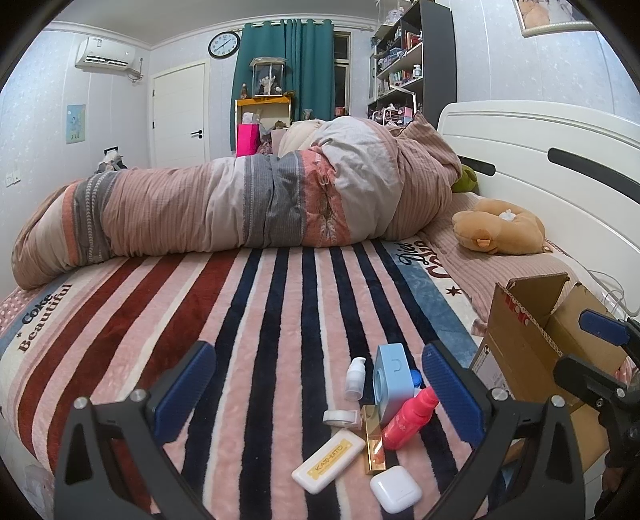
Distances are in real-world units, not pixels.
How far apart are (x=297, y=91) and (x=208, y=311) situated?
2.777 meters

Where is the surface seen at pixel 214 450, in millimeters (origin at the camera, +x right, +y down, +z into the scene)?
(-117, 201, 200)

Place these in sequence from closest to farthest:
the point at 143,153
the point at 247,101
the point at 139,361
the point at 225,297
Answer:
the point at 139,361 < the point at 225,297 < the point at 247,101 < the point at 143,153

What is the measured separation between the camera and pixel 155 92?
80.02 inches

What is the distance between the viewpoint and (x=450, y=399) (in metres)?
0.077

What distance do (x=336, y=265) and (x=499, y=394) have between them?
0.532 metres

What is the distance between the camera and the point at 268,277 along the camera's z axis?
0.535 metres

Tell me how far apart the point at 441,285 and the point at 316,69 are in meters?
2.848

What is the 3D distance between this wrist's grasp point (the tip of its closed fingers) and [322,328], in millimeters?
273

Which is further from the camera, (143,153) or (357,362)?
(143,153)

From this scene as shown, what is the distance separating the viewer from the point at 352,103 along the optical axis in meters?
2.428

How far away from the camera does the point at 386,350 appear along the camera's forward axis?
0.261 meters

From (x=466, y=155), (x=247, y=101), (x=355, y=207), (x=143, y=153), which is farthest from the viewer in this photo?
(x=143, y=153)

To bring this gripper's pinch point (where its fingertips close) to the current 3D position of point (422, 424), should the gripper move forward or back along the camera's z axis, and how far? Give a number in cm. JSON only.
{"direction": "forward", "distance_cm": 5.6}

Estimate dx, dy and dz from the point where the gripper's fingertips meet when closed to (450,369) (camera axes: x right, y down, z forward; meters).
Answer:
(0.052, 0.004, -0.049)

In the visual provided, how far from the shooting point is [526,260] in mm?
413

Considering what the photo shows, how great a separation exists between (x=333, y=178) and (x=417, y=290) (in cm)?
33.0

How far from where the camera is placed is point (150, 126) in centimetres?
226.5

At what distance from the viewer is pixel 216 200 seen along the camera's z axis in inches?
21.10

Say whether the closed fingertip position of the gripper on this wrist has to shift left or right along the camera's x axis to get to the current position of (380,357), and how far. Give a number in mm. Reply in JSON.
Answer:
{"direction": "right", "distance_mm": 69}

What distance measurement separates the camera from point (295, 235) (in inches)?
24.58

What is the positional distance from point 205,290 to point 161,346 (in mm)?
171

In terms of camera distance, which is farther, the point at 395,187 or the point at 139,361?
the point at 395,187

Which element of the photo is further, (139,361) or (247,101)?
(247,101)

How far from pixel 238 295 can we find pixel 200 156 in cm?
295.8

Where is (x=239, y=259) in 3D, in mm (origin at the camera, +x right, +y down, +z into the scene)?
(-202, -28, 600)

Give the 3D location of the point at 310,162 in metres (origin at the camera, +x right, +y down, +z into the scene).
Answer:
(-0.024, -0.281, 0.595)
